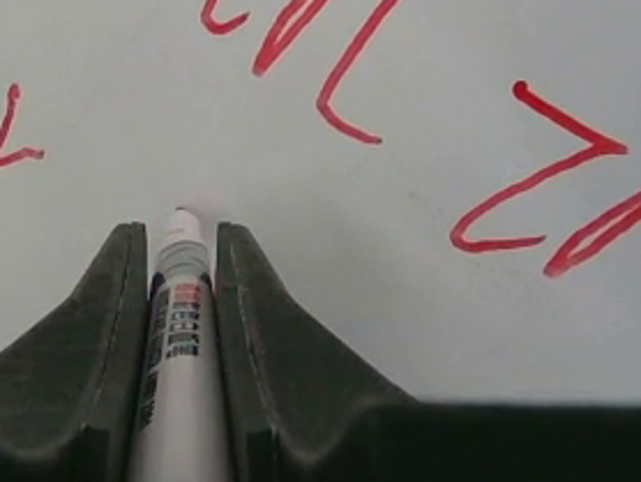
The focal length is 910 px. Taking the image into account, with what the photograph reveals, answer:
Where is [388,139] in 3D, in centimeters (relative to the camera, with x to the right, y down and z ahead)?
(1.3, -2.0, 18.2)

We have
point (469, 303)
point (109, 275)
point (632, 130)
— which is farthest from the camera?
point (469, 303)

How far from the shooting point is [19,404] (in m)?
0.079

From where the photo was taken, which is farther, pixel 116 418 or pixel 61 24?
pixel 61 24

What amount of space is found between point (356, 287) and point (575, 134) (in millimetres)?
53

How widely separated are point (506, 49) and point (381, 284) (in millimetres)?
54

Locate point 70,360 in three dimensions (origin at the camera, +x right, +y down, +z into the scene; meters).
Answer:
(-0.025, 0.012, 0.091)

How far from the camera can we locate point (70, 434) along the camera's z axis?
0.225 feet

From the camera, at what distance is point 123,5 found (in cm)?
19.0

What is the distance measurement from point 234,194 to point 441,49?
5.4cm

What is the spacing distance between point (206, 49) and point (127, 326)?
0.098 metres

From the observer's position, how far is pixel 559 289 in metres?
0.181

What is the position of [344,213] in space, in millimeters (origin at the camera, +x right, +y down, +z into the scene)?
(5, -6, 189)

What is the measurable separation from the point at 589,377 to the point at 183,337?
0.101 m

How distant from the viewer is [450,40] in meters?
0.171

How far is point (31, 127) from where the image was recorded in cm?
20.7

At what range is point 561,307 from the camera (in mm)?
182

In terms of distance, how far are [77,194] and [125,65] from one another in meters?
0.034

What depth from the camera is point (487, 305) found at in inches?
7.32

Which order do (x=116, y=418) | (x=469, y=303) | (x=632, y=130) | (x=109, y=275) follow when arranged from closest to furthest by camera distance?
(x=116, y=418)
(x=109, y=275)
(x=632, y=130)
(x=469, y=303)

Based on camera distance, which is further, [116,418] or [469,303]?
[469,303]

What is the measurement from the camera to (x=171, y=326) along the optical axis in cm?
11.4

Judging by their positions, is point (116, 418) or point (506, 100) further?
point (506, 100)
